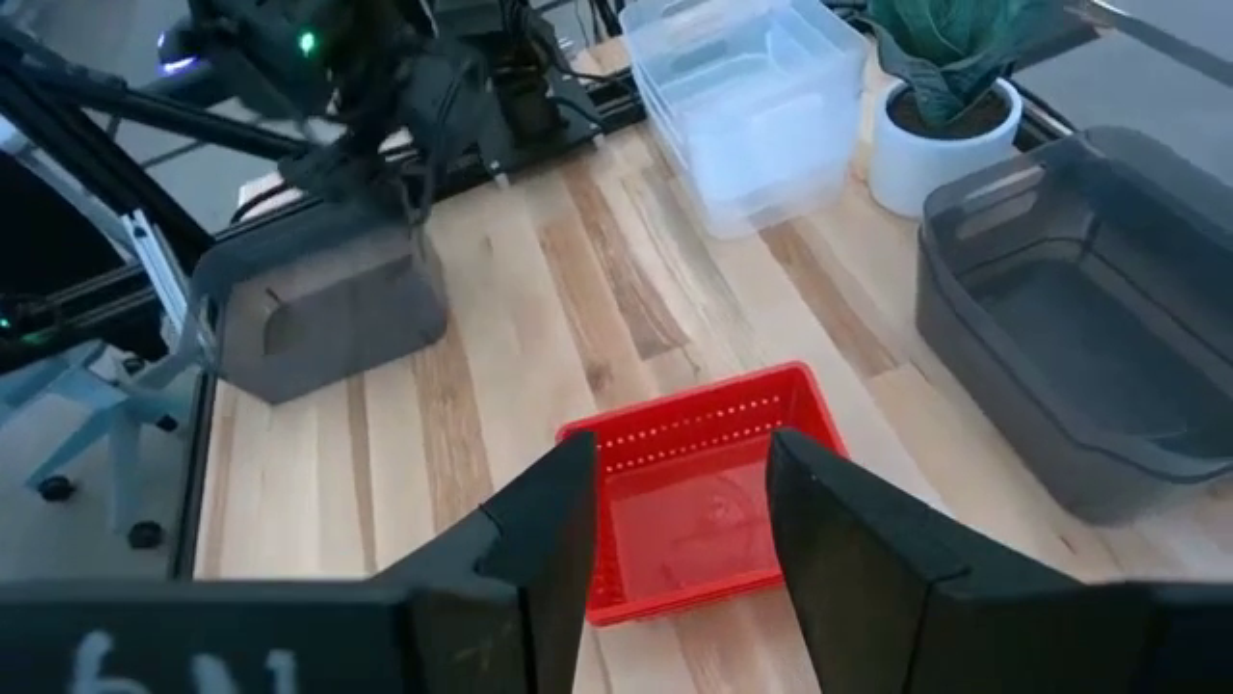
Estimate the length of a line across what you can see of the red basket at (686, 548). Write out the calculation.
True size ≈ 11.7 cm
Opposite edges: (677, 393), (732, 594)
Apparent size = √((732 - 677)² + (594 - 393)²) = 208 px
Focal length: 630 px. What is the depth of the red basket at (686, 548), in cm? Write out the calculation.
Distance = focal length · true size / apparent size = 630 · 11.7 / 208 = 35.4 cm
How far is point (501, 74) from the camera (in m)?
0.59
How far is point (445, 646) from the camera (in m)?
0.04
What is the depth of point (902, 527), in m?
0.07
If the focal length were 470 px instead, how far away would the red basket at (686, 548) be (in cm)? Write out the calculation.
Distance = focal length · true size / apparent size = 470 · 11.7 / 208 = 26.4 cm
